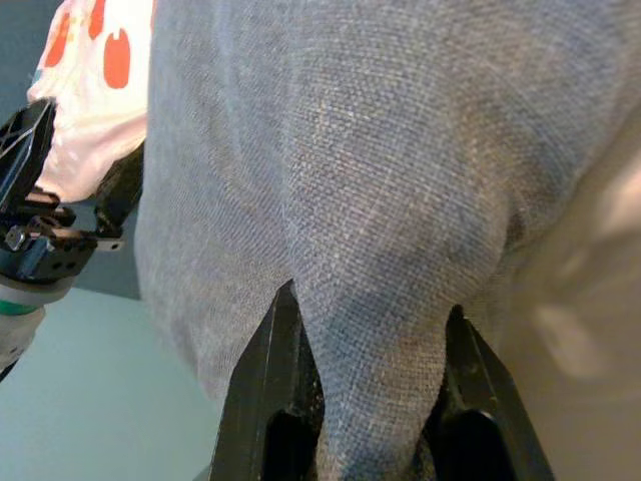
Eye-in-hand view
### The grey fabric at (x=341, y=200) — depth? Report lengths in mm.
62

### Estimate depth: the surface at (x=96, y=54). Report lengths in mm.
441

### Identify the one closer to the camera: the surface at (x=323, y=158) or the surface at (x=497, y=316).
surface at (x=323, y=158)

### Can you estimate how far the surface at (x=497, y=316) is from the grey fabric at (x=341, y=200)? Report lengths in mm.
74

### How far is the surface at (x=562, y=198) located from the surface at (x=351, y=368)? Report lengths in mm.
51

